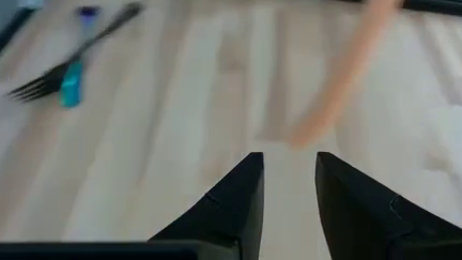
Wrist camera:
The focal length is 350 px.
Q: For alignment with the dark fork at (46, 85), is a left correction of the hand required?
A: yes
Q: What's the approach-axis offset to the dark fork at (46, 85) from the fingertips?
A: The dark fork at (46, 85): 24.6 cm.
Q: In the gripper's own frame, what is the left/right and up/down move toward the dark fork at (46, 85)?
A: Move 23.5 cm left and 4.4 cm down.
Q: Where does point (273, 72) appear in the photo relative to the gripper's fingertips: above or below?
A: Point (273, 72) appears above the gripper's fingertips in the photo.
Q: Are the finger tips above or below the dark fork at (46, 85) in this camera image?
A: In the camera image, the finger tips are below the dark fork at (46, 85).
